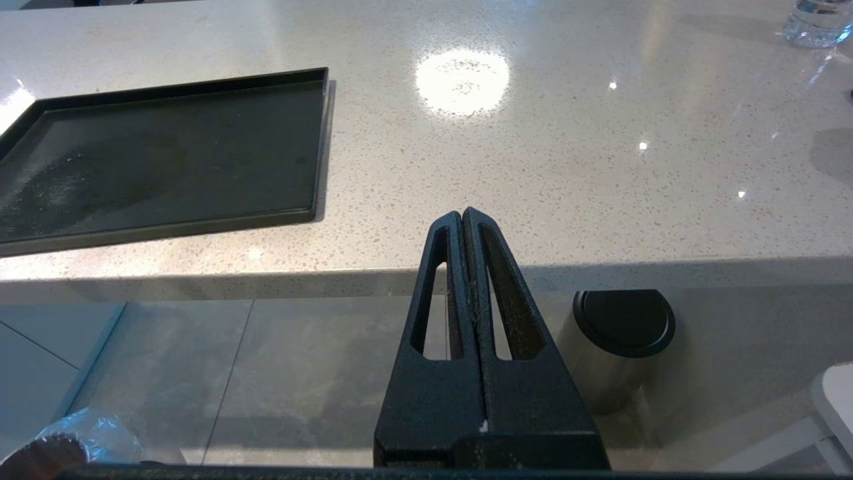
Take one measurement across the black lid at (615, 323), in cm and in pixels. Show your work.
Real size: about 18.1 cm
Edge pixels: (577, 325), (674, 322)
Size in pixels = sqrt((674 - 577)^2 + (325 - 322)^2) = 97 px
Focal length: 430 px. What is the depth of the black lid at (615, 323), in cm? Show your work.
Depth = focal length * real size / size in pixels = 430 * 18.1 / 97 = 80.2 cm
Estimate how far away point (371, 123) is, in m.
0.438
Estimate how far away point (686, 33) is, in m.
0.518
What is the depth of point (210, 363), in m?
1.098
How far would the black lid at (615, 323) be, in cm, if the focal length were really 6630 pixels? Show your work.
Depth = focal length * real size / size in pixels = 6630 * 18.1 / 97 = 1237.1 cm
